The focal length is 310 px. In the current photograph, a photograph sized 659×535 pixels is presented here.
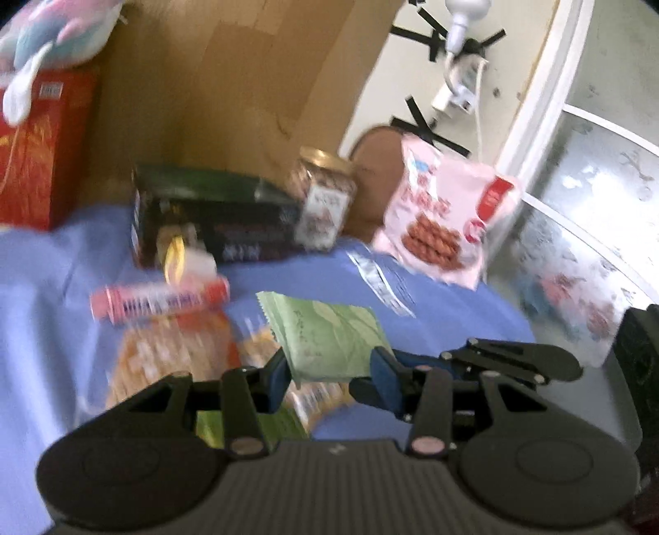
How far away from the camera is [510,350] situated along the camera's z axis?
0.609 feet

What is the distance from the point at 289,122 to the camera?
1.419 feet

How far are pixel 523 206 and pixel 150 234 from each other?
2.507 feet

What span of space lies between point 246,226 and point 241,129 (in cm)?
18.9

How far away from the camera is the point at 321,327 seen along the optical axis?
16.1cm

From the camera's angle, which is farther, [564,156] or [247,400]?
[564,156]

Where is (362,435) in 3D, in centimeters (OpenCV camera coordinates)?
(2.0, 11.8, 21.6)

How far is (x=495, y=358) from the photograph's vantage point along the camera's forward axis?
180 millimetres

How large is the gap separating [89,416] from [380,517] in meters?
0.195

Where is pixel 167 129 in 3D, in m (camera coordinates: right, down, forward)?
(-0.248, -0.225, 0.360)

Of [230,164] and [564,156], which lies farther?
[564,156]

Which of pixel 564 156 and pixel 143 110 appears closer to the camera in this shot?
pixel 143 110

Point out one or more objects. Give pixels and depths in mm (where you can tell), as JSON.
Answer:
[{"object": "pink bag", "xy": [441, 222], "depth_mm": 499}, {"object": "black box", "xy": [214, 218], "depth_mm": 302}, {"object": "light green snack packet", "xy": [325, 337], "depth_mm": 158}, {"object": "blue-clothed table", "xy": [41, 288]}, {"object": "orange nut bag", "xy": [165, 362], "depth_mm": 183}, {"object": "dark green packet", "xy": [214, 428]}]

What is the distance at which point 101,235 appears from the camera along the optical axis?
281 millimetres

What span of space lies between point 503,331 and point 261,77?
21.57 inches

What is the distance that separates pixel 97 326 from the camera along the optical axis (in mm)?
188

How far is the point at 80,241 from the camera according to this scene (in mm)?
251

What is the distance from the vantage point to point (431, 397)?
0.260 ft
